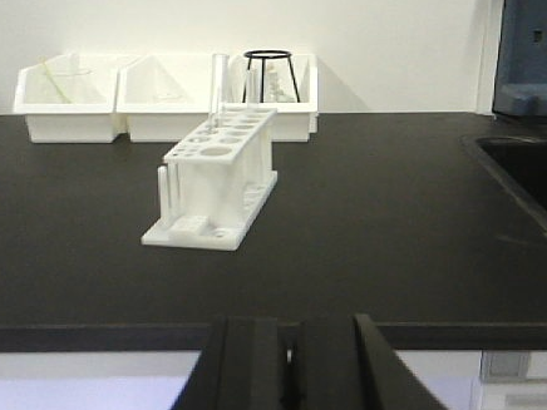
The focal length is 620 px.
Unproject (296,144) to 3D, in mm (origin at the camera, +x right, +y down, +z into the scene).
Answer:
(37, -95, 980)

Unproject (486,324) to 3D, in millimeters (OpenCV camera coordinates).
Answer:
(167, 94, 489)

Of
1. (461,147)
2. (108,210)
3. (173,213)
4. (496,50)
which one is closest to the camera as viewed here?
(173,213)

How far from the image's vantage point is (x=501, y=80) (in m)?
1.127

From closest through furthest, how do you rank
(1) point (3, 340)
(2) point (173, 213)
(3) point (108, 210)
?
1. (1) point (3, 340)
2. (2) point (173, 213)
3. (3) point (108, 210)

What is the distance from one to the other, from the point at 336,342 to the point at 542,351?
44.9cm

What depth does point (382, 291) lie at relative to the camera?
0.537 meters

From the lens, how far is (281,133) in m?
0.985

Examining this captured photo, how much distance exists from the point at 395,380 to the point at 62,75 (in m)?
1.052

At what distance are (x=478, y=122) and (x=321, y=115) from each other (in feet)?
0.921

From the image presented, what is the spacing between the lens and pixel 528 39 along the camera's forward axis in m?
1.100

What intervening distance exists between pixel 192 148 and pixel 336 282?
0.197 metres

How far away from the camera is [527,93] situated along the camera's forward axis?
1.076 meters

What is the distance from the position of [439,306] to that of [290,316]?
4.89 inches

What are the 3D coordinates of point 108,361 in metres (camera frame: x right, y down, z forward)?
(-0.132, 0.126, 0.507)

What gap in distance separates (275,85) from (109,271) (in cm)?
54.8

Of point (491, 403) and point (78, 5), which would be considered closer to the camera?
point (491, 403)

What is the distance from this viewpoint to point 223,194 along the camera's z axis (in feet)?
2.090

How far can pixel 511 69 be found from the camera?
1.121m

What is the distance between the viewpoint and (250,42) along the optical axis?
1.148 metres

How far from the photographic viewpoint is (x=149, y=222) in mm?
687

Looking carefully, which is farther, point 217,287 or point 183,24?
point 183,24
